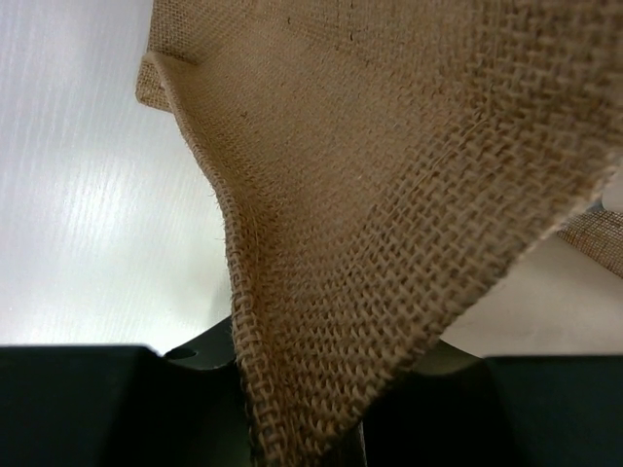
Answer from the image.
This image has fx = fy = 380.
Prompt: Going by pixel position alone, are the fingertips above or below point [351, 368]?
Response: Above.

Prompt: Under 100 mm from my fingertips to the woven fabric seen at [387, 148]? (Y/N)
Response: Y.

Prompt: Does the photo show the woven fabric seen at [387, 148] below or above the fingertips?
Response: Above.

